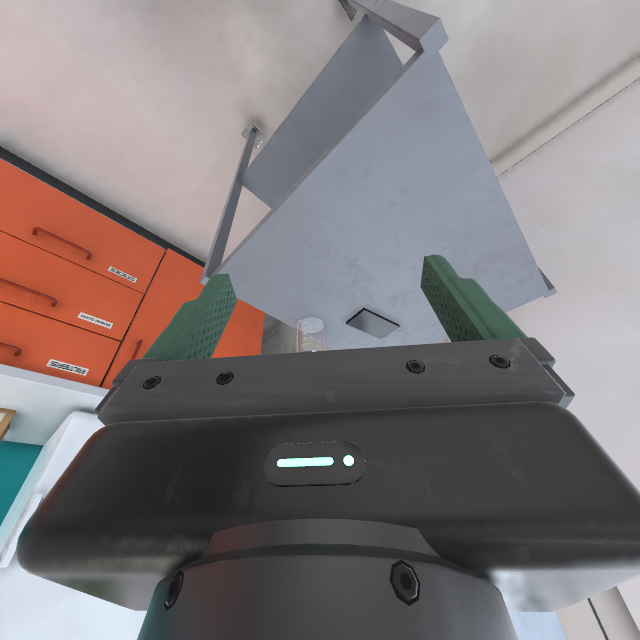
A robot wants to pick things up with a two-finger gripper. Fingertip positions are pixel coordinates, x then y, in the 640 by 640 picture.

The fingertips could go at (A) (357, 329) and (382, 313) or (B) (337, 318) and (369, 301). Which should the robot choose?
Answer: A

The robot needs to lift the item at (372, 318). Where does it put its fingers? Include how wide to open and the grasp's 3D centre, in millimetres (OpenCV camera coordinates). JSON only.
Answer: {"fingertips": [[361, 332], [386, 314]], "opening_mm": 87, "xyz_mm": [131, 10, 671]}

